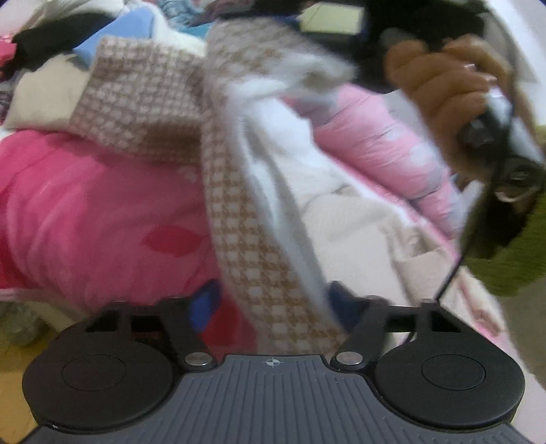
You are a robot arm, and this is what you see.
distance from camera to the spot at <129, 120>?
The spot at <129, 120> sits about 20.9 cm away.

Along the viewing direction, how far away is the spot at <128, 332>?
The camera is 6.7 cm from the spot at <128, 332>.

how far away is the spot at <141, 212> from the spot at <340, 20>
About 225.8 cm.

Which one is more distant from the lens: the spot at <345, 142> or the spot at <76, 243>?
The spot at <345, 142>, it's more distant.

